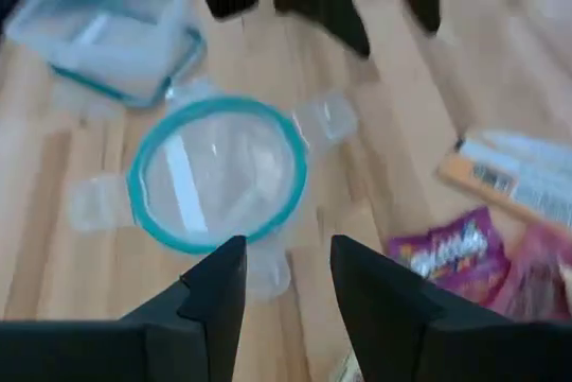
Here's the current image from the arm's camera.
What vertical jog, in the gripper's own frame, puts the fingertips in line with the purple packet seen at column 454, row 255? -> 7.2 centimetres down
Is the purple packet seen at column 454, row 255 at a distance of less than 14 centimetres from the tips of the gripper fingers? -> no
